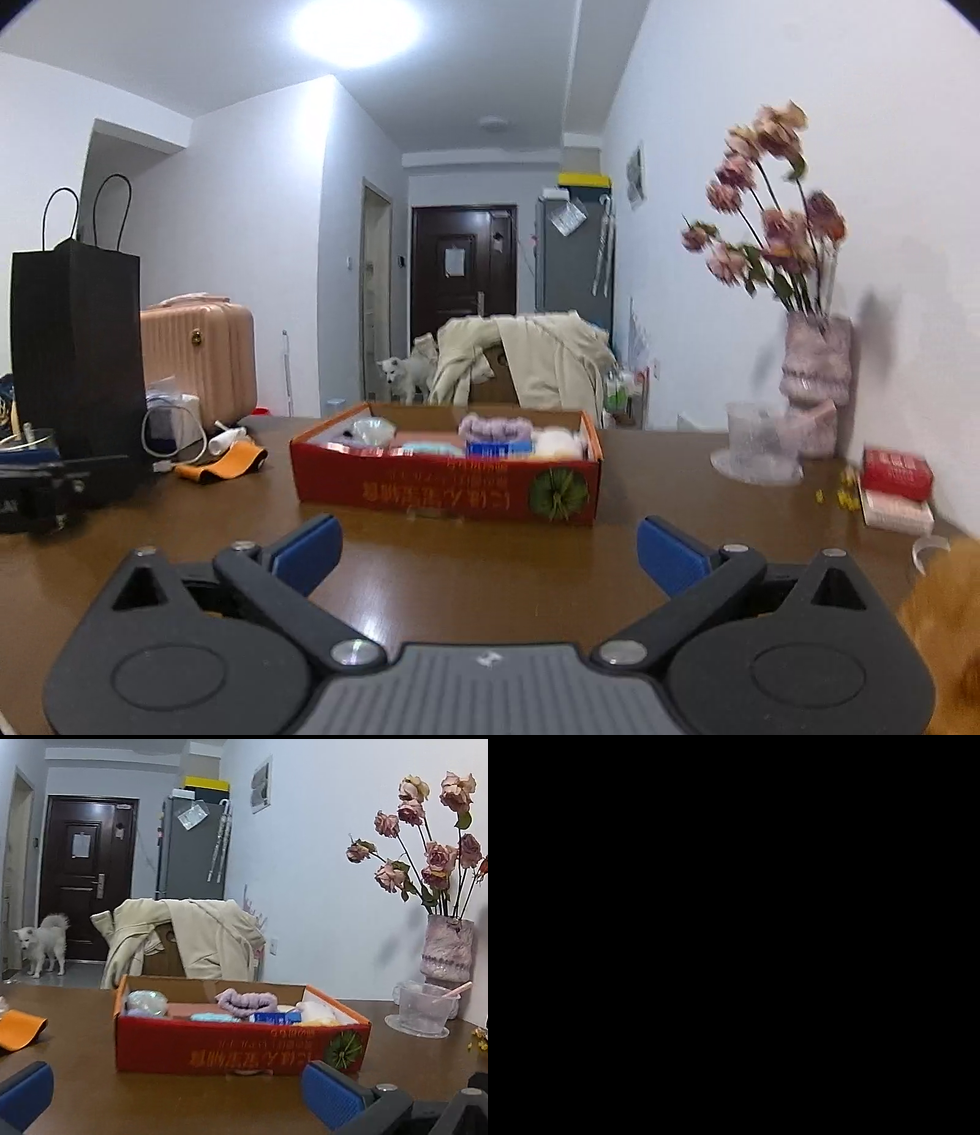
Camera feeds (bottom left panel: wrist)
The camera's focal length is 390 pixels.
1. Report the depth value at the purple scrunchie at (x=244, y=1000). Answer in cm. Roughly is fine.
61 cm.
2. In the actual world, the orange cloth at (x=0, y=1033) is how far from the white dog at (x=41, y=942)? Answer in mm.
3454 mm.
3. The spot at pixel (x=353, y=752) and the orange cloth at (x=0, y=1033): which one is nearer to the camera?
The orange cloth at (x=0, y=1033).
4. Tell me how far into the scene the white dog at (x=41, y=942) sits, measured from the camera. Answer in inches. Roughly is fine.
136 in.
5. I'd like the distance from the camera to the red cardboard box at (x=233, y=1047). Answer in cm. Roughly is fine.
44 cm.
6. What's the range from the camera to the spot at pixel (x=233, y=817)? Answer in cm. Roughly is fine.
309 cm.
